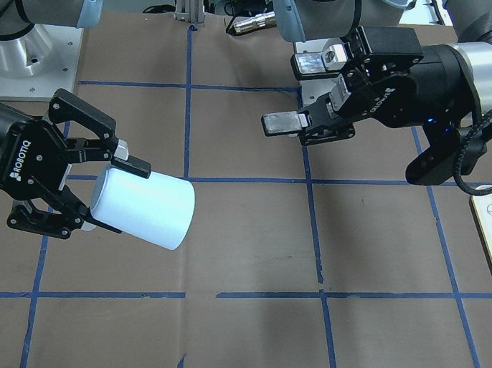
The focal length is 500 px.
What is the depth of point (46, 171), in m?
0.458
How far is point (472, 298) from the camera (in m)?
0.870
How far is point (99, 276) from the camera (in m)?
0.863
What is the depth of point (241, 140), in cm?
102.7
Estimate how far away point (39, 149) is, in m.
0.438
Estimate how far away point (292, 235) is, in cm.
91.7
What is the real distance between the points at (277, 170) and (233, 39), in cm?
37.2
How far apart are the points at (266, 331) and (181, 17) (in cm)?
76.9
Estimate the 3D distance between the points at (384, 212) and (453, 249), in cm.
13.8
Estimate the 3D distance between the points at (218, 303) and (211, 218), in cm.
16.7
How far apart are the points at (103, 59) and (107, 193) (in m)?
0.751
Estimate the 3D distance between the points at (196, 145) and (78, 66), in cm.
33.9
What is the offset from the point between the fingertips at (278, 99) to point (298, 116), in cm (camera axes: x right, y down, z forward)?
2.6, 0.4, 5.2
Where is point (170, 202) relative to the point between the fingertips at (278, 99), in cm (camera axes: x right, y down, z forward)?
-10.0, 9.1, 3.6
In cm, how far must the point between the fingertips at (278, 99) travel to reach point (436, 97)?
14.3
